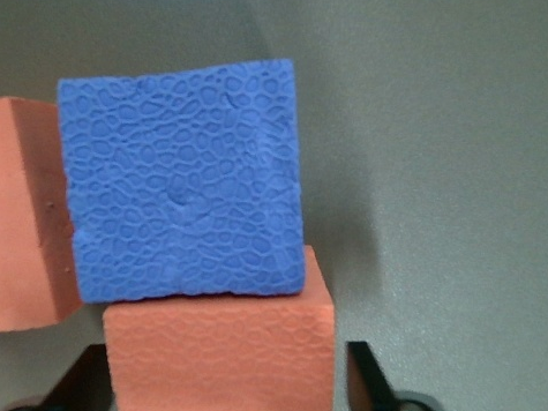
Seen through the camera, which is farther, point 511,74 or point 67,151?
point 511,74

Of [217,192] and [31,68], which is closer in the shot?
[217,192]

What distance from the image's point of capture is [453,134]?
0.546 feet

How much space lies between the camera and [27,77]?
0.16m

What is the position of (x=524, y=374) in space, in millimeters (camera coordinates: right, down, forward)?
(98, 66, 179)

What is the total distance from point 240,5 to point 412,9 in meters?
0.06

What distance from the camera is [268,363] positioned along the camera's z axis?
0.11m

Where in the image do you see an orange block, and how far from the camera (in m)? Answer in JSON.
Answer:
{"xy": [219, 372], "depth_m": 0.114}

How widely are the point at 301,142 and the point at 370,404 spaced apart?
91 mm

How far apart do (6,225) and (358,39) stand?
0.424ft

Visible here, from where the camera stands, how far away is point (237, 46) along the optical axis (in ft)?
0.53

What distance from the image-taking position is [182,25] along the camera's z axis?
161 mm

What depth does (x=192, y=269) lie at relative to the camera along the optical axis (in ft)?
0.36

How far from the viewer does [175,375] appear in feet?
0.37

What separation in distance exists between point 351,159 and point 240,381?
90mm

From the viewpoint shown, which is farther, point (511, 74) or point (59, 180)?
point (511, 74)

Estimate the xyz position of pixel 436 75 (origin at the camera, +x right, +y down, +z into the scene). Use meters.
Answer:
(0.059, -0.048, 0.164)

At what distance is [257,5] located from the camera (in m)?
0.16
